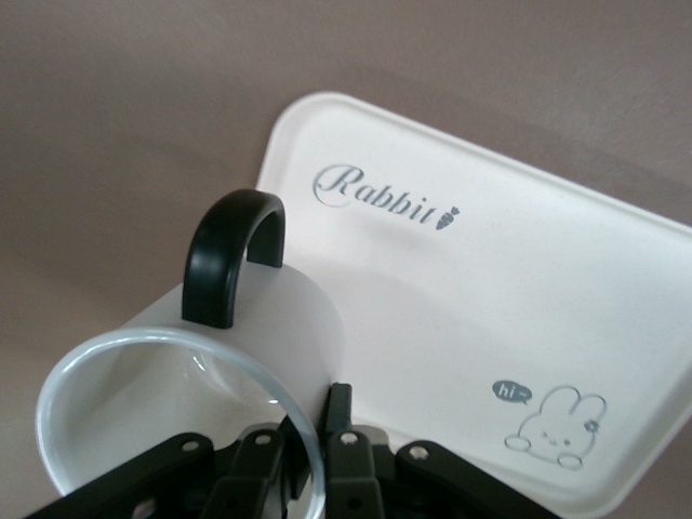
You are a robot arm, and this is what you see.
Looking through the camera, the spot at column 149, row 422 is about 17.4 cm away.
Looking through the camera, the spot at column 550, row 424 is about 28.8 cm away.
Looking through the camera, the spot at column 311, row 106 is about 23.3 cm away.
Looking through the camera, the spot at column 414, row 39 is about 22.2 cm away.
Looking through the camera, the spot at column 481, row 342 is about 27.2 cm away.
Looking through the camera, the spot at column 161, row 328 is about 12.2 cm away.
